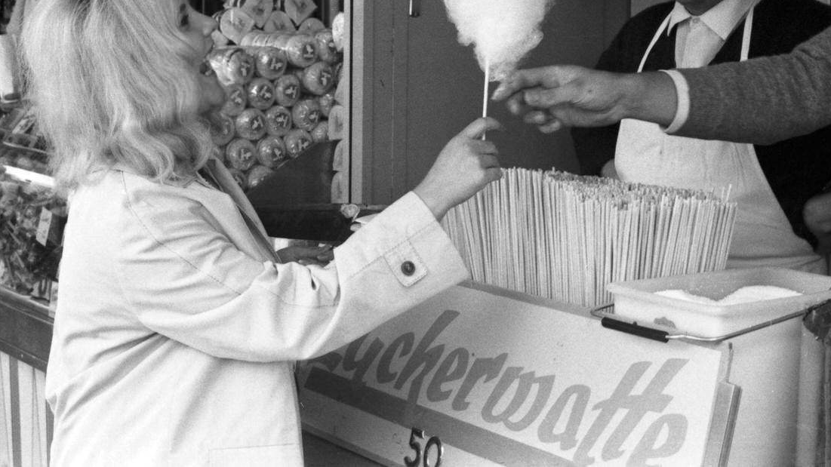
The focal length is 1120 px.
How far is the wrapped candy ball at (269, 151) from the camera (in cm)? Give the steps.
Endpoints: (271, 135), (271, 168)
Physical size ≈ 8.9 cm
Size in pixels = 168 − 135 = 33 px
Distance from the camera = focal length × physical size ÷ size in pixels = 1120 × 8.9 ÷ 33 = 302.1 cm
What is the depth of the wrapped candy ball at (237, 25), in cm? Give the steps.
Endpoints: (217, 13), (246, 34)
Physical size ≈ 10.4 cm
Size in pixels = √((246 − 217)² + (34 − 13)²) = 36 px
Distance from the camera = focal length × physical size ÷ size in pixels = 1120 × 10.4 ÷ 36 = 323.6 cm
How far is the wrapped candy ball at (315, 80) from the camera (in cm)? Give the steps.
Endpoints: (300, 78), (334, 78)
Physical size ≈ 9.7 cm
Size in pixels = 334 − 300 = 34 px
Distance from the camera = focal length × physical size ÷ size in pixels = 1120 × 9.7 ÷ 34 = 319.5 cm
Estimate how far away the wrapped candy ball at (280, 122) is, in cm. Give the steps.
Endpoints: (278, 105), (278, 136)
Physical size ≈ 8.8 cm
Size in pixels = 136 − 105 = 31 px
Distance from the camera = focal length × physical size ÷ size in pixels = 1120 × 8.8 ÷ 31 = 317.9 cm
